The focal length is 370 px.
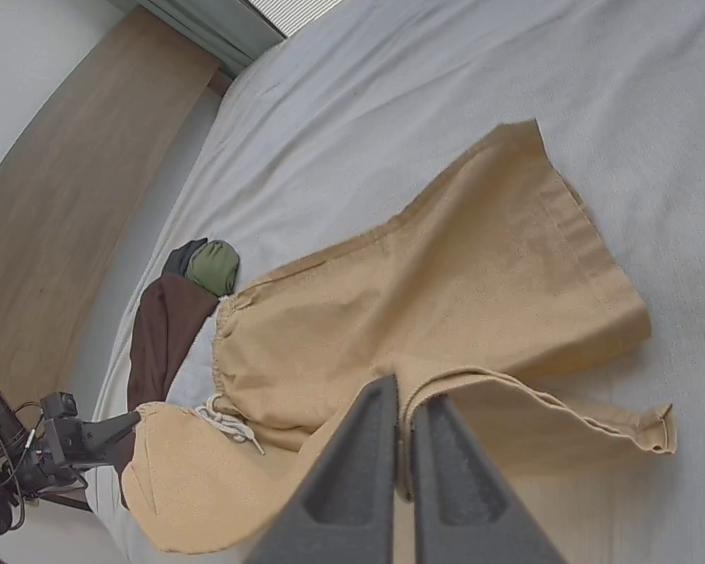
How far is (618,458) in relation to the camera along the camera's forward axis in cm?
17.4

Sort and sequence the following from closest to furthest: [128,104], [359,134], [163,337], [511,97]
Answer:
[511,97], [359,134], [163,337], [128,104]

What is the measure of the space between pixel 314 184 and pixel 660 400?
48.6 cm

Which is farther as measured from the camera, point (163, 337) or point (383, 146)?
point (163, 337)

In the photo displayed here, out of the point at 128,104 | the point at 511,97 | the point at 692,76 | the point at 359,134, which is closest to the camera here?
the point at 692,76

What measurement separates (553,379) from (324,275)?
0.875 feet

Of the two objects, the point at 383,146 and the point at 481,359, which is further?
the point at 383,146

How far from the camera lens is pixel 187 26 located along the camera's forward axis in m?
1.051

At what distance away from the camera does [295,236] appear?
0.521 metres

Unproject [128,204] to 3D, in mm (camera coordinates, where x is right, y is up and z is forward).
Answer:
(-658, 195, 989)

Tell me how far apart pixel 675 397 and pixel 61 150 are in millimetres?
1280

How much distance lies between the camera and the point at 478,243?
289 mm

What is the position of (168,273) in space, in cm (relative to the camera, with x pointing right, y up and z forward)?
(-32.7, 0.5, 63.9)

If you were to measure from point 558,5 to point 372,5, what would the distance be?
55.0cm

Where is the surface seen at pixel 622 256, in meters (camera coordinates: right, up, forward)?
(0.187, 0.009, 0.219)

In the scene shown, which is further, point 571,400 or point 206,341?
point 206,341

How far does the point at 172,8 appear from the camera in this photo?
98.4 centimetres

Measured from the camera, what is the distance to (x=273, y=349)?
40.7 centimetres

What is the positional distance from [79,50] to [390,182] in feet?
4.133

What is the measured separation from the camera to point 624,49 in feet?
0.816

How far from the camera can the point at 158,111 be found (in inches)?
41.92

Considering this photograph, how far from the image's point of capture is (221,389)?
1.496 feet

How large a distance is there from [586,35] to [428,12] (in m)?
0.341
